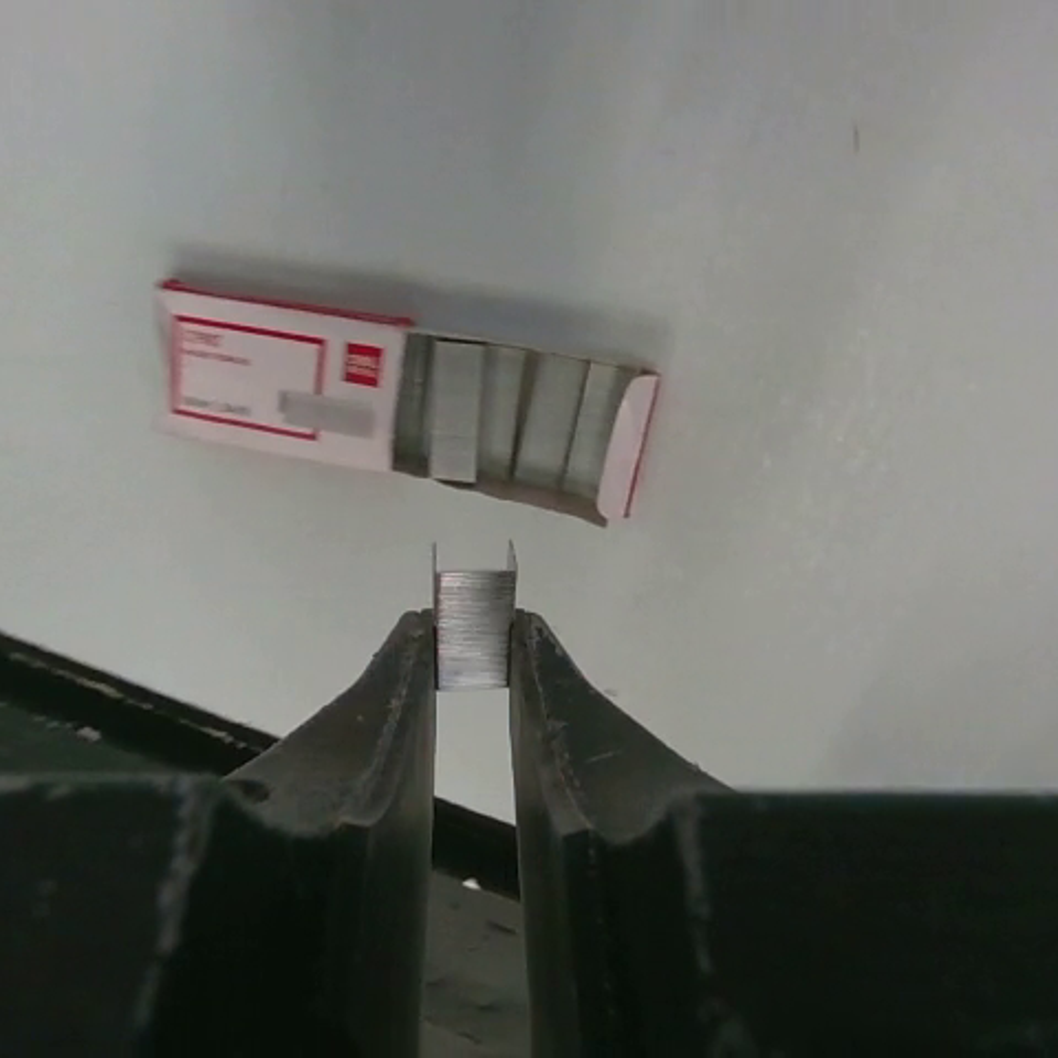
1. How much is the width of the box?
approximately 3.8 centimetres
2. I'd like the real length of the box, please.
approximately 12.5 centimetres
